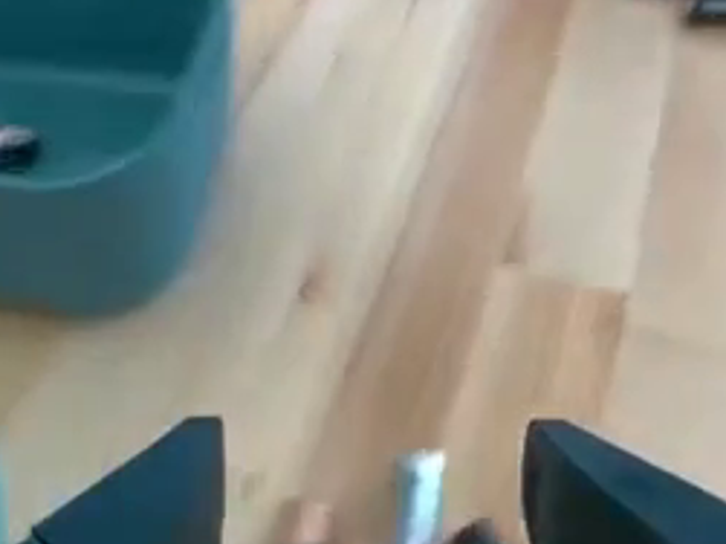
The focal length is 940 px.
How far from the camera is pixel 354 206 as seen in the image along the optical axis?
0.340 m

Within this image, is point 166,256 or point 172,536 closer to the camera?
point 172,536

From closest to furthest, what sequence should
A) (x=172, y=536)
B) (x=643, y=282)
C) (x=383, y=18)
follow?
1. (x=172, y=536)
2. (x=643, y=282)
3. (x=383, y=18)

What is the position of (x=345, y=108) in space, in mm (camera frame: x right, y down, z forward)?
(-8, -64, 374)

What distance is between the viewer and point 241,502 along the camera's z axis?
10.57 inches

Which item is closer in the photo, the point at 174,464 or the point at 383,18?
the point at 174,464

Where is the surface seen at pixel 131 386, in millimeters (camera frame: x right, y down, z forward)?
(-74, 36, 292)

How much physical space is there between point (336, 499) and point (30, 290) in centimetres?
11.7

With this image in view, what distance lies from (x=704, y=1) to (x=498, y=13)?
0.083 metres

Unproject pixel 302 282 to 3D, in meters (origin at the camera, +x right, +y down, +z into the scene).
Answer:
(-0.021, 0.004, 0.319)

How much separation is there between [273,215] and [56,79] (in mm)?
116

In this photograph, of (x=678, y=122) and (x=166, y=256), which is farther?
(x=678, y=122)

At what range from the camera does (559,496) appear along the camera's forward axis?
9.5 cm

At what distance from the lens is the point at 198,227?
12.83 inches

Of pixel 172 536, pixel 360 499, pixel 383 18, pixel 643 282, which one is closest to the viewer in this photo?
pixel 172 536

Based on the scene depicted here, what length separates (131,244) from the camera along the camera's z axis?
273 millimetres

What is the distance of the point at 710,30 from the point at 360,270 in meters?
0.194

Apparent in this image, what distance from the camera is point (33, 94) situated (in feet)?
1.221

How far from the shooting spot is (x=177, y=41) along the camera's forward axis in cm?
35.9

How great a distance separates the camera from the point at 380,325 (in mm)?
308

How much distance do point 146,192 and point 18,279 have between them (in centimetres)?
5.8

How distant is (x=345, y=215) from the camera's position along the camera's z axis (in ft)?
1.110
